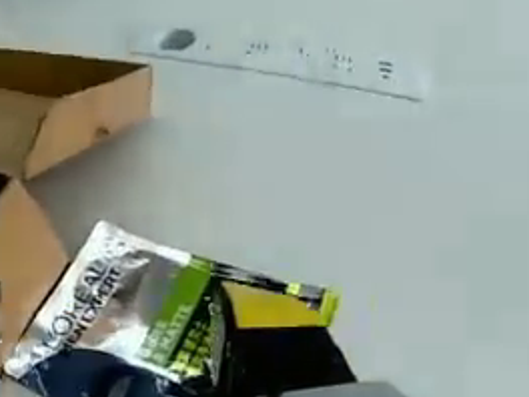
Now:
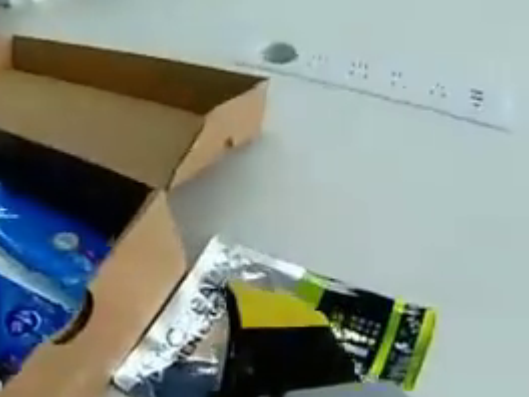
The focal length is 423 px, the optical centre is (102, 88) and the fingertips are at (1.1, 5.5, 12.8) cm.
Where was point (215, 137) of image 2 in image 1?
[76, 124]
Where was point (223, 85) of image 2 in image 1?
[101, 74]
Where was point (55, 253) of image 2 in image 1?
out of view
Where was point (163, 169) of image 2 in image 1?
[17, 158]
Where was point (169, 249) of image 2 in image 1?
[40, 238]
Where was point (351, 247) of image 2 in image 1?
[242, 227]
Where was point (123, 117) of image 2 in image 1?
out of view
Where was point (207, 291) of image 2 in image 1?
[91, 280]
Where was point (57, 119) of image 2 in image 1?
out of view
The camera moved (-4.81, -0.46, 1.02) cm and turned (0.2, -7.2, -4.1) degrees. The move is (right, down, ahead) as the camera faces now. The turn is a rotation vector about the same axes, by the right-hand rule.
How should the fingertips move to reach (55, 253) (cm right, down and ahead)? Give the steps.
In image 1: out of view, so can't triangulate
Depth by eye ≈ 22.2 cm
Right of the camera ≈ -2.6 cm
Down from the camera ≈ 9.2 cm
From the fingertips = (right, down, depth) - fingertips = (-2.6, 9.2, 22.2) - (1.1, 5.5, 12.8) = (-3.7, 3.7, 9.4) cm
Would closing now pinch that exact spot? no
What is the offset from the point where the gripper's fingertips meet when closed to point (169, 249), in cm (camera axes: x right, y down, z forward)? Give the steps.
In image 1: (40, 238)
Lens distortion: too large to triangulate
Depth by eye ≈ 21.3 cm
Right of the camera ≈ 3.6 cm
Down from the camera ≈ 8.6 cm
From the fingertips = (right, down, depth) - fingertips = (3.6, 8.6, 21.3) - (1.1, 5.5, 12.8) = (2.5, 3.1, 8.5) cm
Would closing now pinch that exact spot? no
